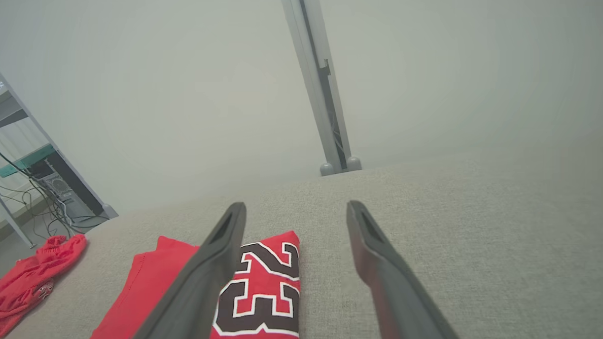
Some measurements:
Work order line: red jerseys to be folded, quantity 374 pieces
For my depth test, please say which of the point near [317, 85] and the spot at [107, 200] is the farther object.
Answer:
The spot at [107, 200].
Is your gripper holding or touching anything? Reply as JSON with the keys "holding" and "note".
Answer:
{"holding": null, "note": "The jaws are open with nothing gripped between them; whether the left jaw touches the red cloth behind it is unclear."}
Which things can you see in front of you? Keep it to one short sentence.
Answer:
Two red cloth items, a grey surface, a metal post, a pale wall or panel, some cables and a dark boxy device.
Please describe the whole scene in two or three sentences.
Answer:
A grey, fabric-like surface stretches out in front of the gripper, with a red cloth item bearing black and white lettering near the middle and another crumpled red cloth at the far left. Behind it is a pale wall or panel with a slanted metal post. At the left edge, a dark boxy device and a tangle of cables can be seen beyond the surface.
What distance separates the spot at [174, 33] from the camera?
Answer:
About 62 centimeters.
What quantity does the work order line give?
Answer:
374 pieces
